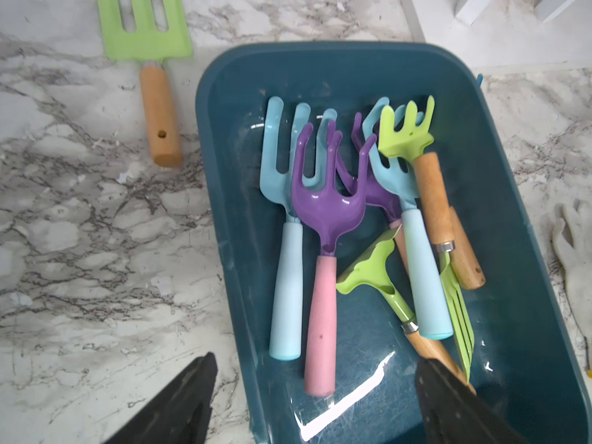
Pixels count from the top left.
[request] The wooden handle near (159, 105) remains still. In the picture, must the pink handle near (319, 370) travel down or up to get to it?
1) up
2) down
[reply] 1
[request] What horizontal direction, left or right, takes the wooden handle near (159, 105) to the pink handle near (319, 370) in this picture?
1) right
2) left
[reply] 1
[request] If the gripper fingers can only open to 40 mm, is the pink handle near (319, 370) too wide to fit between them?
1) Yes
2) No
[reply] 2
